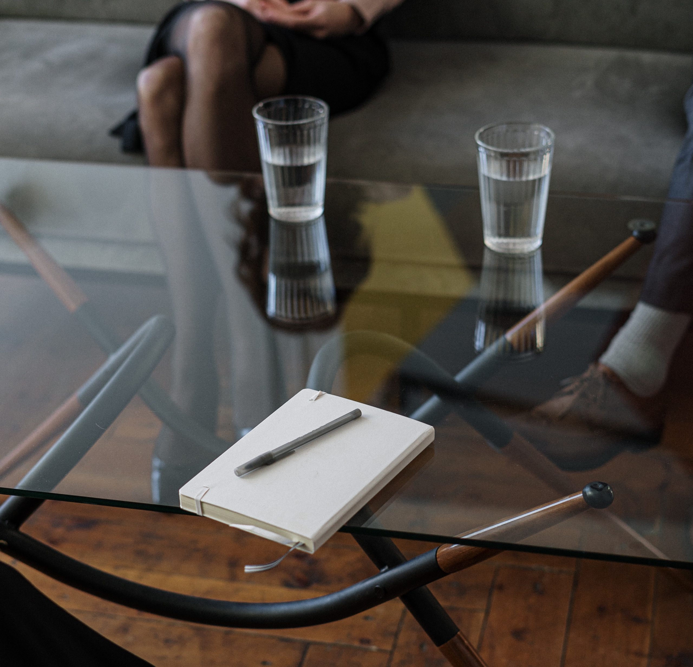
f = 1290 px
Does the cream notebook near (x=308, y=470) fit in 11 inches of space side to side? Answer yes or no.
yes
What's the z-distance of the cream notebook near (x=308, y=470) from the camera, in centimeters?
117.0 centimeters
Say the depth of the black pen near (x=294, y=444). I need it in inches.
47.2 inches
